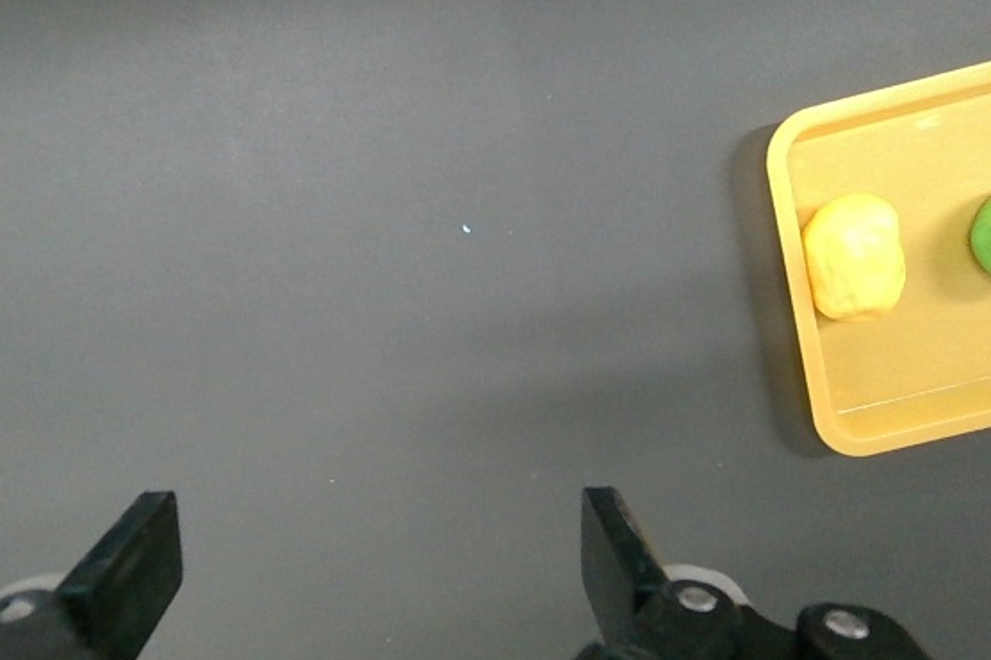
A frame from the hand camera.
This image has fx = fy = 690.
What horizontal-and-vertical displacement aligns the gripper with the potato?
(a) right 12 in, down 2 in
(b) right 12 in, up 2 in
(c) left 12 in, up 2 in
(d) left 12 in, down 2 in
(b) right 12 in, up 2 in
